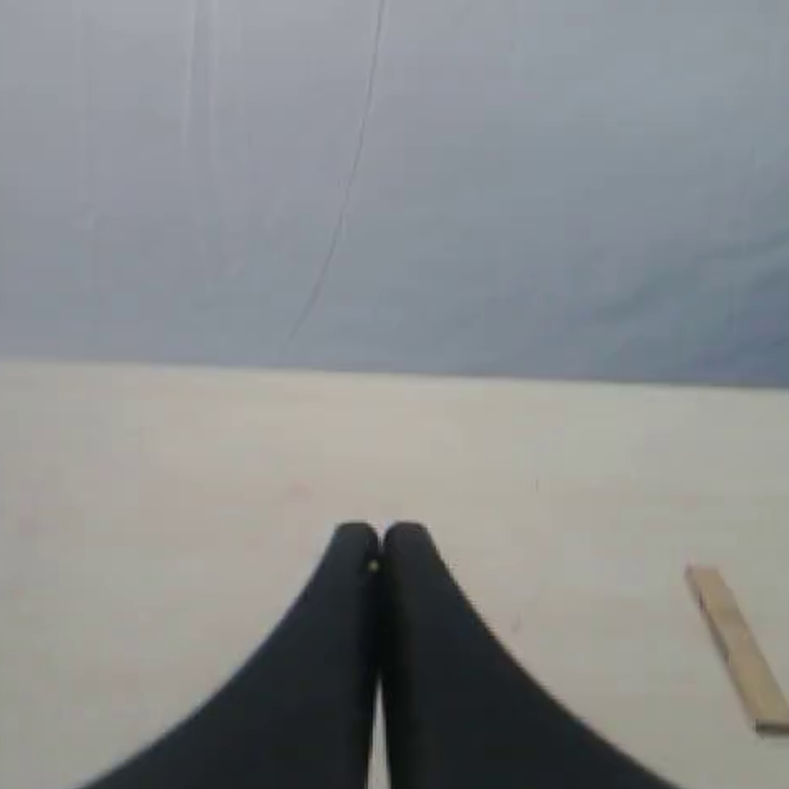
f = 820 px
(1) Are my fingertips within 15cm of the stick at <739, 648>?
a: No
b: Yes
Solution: a
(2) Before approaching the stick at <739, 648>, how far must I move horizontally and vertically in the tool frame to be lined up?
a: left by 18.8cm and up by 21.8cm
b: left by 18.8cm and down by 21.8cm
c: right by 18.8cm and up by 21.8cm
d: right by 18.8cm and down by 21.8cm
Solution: d
